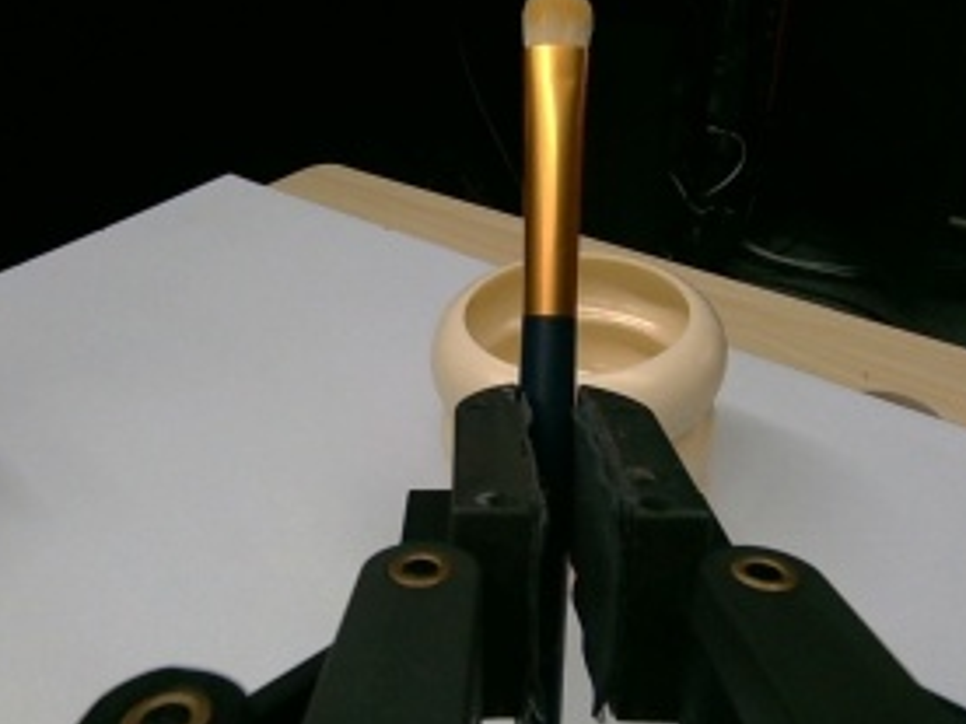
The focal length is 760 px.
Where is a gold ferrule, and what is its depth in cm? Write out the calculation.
Position in the image: (551, 61)
Opposite edges: (556, 47), (556, 316)
Size in the image = 316 − 47 = 269 px
Physical size ≈ 2.9 cm
Distance from the camera = focal length × physical size / size in the image = 760 × 2.9 / 269 = 8.2 cm
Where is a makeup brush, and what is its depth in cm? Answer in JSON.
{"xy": [558, 8], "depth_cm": 8.0}
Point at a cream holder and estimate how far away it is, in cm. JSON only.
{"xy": [649, 330], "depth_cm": 30.4}
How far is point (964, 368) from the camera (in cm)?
40.7
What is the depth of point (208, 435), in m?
0.387
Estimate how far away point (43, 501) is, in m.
0.360
